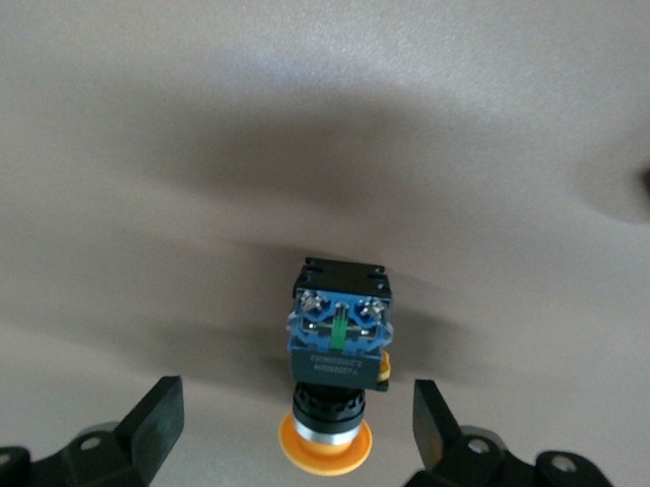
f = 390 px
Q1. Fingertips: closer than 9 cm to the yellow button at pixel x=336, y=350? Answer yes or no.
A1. yes

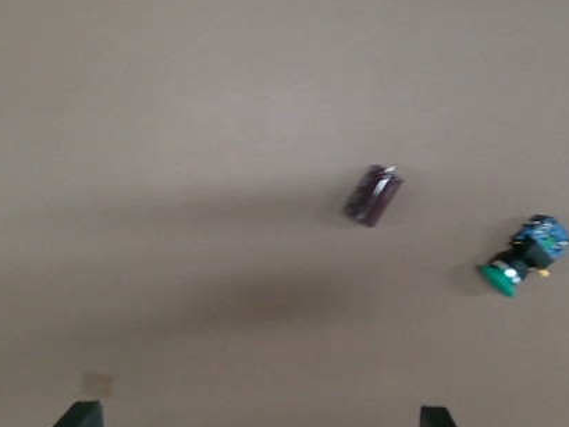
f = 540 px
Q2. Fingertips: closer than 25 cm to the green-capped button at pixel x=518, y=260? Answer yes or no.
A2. no

